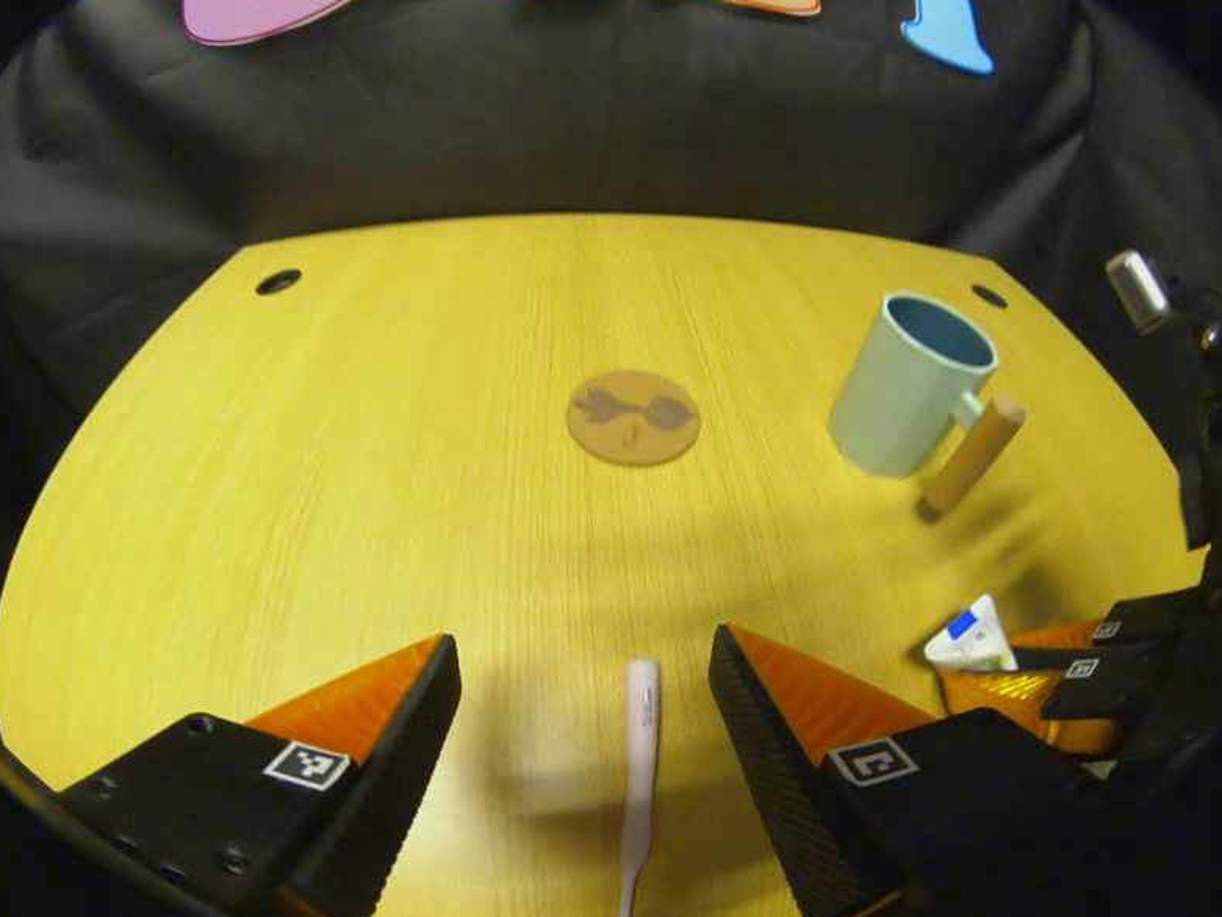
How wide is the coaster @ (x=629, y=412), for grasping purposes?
approximately 7.8 centimetres
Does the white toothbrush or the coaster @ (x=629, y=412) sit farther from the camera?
the coaster
